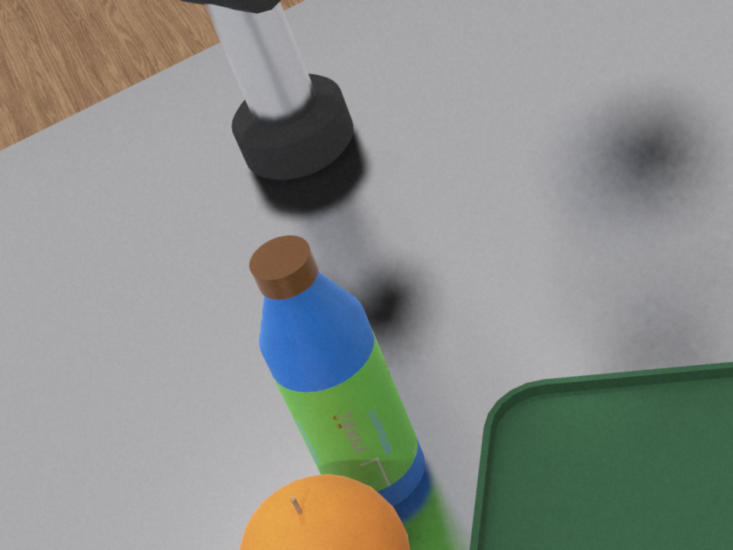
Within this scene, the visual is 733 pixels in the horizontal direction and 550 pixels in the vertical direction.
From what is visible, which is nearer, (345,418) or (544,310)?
(345,418)

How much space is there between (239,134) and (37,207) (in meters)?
0.170

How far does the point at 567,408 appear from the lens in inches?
31.96

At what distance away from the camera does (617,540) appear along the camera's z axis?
74.2cm

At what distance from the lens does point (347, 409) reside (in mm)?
753

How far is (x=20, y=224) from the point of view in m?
1.090

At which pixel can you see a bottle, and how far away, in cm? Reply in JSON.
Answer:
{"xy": [333, 373], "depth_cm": 73.6}

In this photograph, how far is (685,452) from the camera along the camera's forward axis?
2.520ft

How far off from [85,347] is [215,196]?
144 mm

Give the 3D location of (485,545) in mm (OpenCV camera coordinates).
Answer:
(59, 134, 763)

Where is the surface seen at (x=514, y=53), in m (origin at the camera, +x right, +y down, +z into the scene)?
(0.102, -0.153, 1.064)

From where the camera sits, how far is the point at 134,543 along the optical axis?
2.744 feet

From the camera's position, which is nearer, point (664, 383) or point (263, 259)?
point (263, 259)

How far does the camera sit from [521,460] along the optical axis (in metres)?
0.795

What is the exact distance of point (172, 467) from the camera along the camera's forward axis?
0.870 meters

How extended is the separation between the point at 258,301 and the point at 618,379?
0.249 metres

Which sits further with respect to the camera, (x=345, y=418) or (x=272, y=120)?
(x=272, y=120)

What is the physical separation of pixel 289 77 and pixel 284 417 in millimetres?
244
